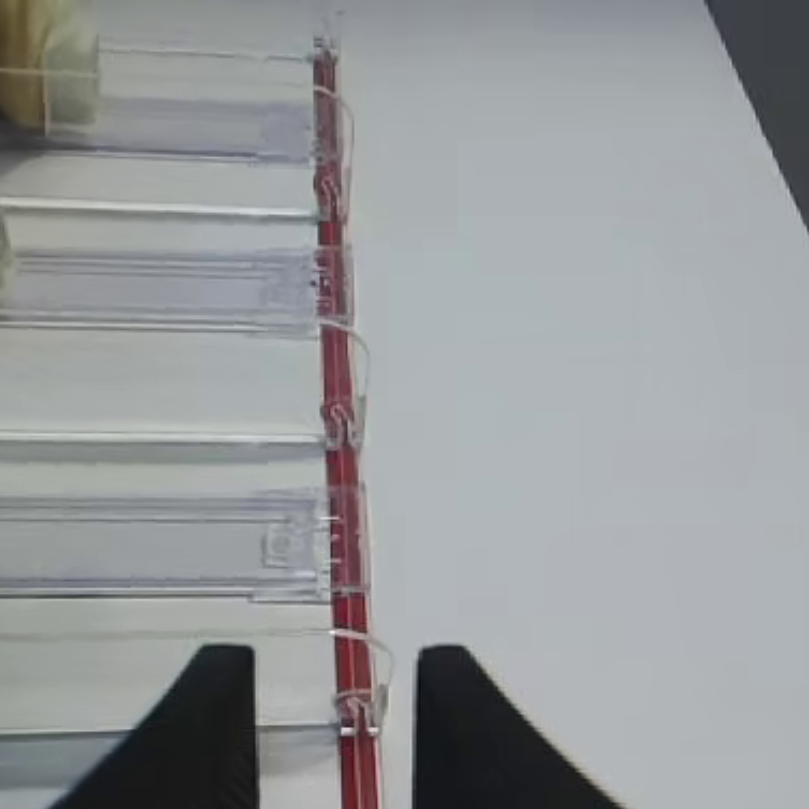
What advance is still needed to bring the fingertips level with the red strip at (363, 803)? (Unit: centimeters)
Around 13.3 centimeters to go.

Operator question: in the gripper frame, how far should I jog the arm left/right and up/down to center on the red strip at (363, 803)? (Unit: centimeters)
Shift 0.7 centimeters to the right and 12.1 centimeters down.

